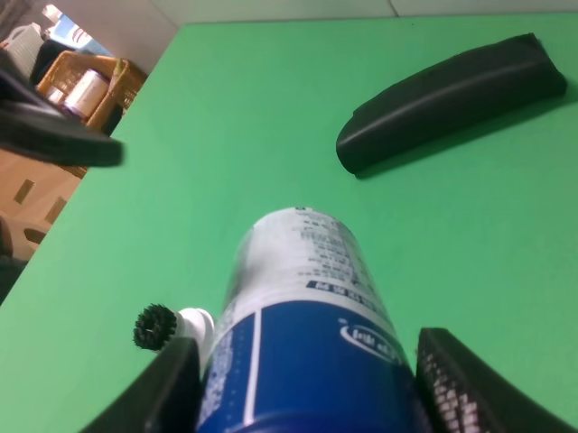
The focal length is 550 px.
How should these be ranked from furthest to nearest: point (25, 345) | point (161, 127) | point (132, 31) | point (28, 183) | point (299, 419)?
point (28, 183) → point (132, 31) → point (161, 127) → point (25, 345) → point (299, 419)

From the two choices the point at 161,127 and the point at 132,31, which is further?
the point at 132,31

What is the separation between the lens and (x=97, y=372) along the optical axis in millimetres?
540

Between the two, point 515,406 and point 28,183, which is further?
point 28,183

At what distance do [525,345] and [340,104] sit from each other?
29.9 cm

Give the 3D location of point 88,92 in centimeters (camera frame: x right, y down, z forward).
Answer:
(-55.8, -34.4, 152.7)

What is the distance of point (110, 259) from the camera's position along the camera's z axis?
0.621 metres

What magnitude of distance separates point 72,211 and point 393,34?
0.449 metres

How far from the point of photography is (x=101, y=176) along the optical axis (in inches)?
28.38

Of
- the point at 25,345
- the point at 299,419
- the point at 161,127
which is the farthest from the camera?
the point at 161,127

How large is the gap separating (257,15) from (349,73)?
0.193 meters

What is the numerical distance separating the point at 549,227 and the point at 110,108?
1173 mm

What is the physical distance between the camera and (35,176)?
7.467 feet

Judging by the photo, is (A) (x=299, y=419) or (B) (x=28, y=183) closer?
(A) (x=299, y=419)

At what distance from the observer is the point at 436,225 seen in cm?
42.7

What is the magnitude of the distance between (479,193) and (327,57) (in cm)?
26.1

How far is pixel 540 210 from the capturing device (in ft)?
1.277

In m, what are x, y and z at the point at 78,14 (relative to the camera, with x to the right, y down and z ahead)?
(-0.387, -0.369, 1.010)

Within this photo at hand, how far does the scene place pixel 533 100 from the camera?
424mm

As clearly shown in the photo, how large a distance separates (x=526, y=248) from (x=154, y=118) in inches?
19.92

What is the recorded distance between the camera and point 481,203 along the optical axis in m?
0.416

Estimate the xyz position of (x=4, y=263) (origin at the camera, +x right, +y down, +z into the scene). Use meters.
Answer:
(-0.657, 0.107, 1.273)

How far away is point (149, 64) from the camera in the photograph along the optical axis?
1.055m
